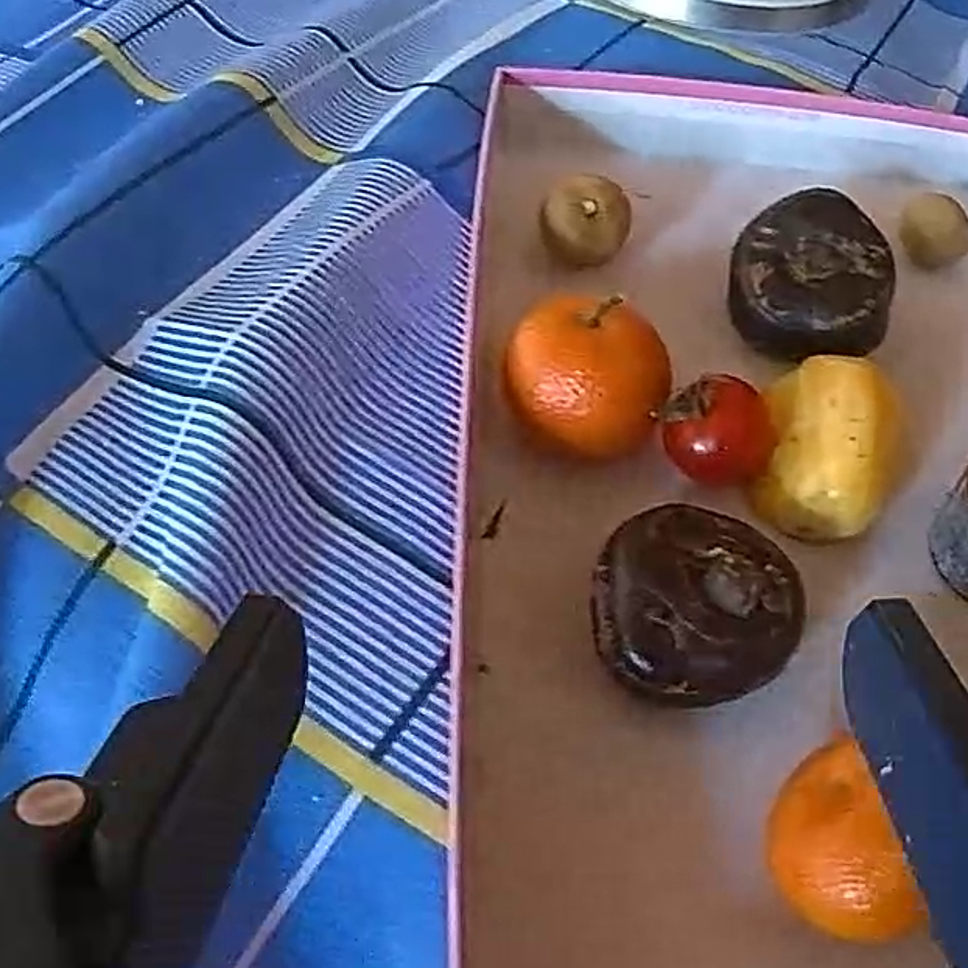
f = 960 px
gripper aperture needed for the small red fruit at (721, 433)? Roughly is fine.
Close to 3 centimetres.

